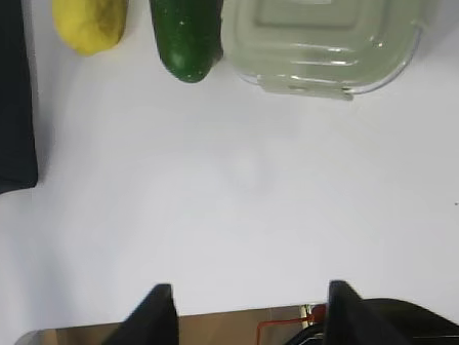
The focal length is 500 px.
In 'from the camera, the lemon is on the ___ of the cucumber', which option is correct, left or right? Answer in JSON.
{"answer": "left"}

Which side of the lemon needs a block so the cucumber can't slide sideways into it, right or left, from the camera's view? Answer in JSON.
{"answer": "right"}

